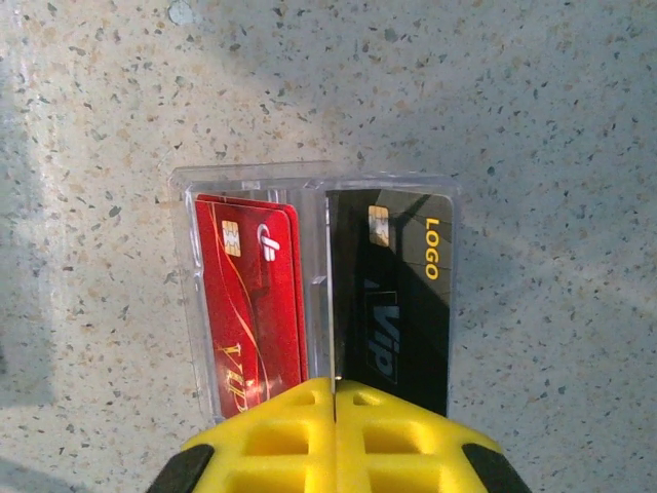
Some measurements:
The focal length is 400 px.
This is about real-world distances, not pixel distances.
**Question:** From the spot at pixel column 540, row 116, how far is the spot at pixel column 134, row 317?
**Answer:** 0.176 meters

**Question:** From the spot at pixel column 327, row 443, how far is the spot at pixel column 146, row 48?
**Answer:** 0.137 meters

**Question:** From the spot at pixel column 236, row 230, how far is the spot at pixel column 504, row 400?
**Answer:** 0.149 meters

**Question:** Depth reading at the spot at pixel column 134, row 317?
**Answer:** 0.159 meters

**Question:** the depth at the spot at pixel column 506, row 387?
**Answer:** 0.183 meters

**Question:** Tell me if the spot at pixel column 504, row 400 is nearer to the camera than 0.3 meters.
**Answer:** yes

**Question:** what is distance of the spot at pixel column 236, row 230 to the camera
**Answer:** 0.111 meters

